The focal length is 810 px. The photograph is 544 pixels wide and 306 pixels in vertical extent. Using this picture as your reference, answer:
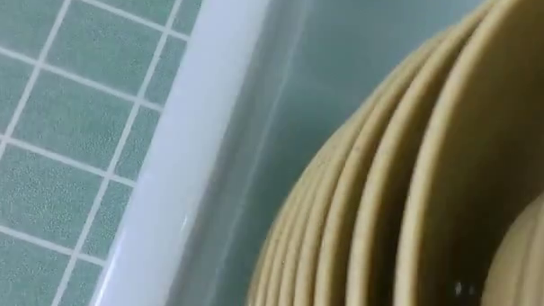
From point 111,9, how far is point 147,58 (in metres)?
0.031

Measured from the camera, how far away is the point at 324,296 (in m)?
0.166

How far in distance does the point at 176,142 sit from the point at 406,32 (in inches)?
8.21

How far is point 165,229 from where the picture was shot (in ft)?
0.803

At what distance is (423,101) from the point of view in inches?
6.63

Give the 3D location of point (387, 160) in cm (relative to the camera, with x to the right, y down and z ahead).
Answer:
(2.3, 0.2, 16.3)

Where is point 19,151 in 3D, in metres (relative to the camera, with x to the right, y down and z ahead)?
(-0.116, 0.000, 0.384)

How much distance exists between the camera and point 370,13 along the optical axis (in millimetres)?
430

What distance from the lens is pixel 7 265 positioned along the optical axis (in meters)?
0.367

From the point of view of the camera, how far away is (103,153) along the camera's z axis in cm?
38.6

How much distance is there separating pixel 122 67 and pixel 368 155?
24.9 cm

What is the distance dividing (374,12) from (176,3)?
10.2cm

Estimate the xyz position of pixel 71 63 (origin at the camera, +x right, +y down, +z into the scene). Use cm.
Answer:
(-9.5, -4.2, 40.0)

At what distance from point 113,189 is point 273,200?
74 millimetres

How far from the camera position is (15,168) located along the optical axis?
1.250 feet

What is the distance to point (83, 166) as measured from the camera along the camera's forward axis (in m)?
0.383

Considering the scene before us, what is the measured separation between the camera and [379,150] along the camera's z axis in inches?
6.64
